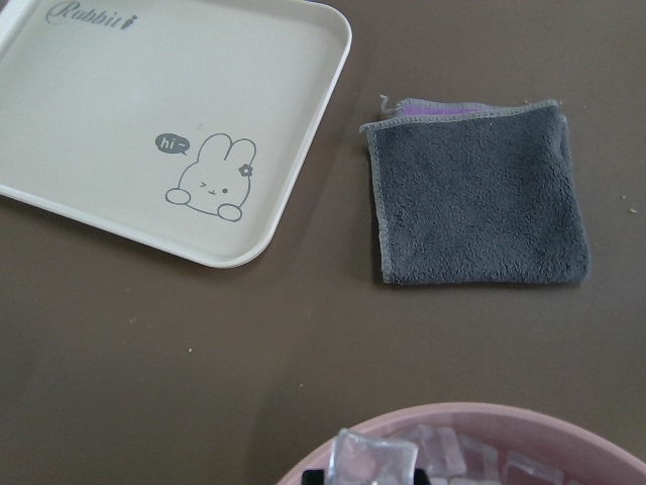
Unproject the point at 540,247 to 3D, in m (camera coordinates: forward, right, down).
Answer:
(0.337, 0.156, 0.004)

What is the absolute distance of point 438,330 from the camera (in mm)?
341

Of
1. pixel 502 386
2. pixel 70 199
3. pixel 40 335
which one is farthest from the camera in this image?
pixel 70 199

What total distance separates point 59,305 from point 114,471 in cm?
14.2

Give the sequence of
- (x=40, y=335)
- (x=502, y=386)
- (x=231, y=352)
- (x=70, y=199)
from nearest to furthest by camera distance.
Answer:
(x=502, y=386) → (x=231, y=352) → (x=40, y=335) → (x=70, y=199)

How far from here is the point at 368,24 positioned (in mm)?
427

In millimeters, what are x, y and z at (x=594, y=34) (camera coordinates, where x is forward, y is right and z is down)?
(393, 228, -174)

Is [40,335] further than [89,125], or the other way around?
[89,125]

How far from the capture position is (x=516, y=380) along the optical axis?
1.064ft

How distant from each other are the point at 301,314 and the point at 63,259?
216 millimetres

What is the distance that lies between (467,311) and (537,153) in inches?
5.27

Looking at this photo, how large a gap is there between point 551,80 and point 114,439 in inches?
17.64

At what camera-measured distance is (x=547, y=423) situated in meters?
0.224

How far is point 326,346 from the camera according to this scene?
349 mm

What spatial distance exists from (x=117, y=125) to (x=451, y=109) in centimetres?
30.2

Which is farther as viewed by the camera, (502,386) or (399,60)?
(399,60)

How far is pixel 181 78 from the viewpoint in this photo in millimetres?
439

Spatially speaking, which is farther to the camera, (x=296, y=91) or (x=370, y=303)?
(x=296, y=91)

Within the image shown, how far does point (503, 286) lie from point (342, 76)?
22.6 centimetres

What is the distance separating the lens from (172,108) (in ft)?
1.416

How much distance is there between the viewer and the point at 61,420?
361 mm

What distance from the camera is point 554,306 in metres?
0.334

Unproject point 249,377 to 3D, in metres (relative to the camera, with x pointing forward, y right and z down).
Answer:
(0.351, -0.056, 0.102)
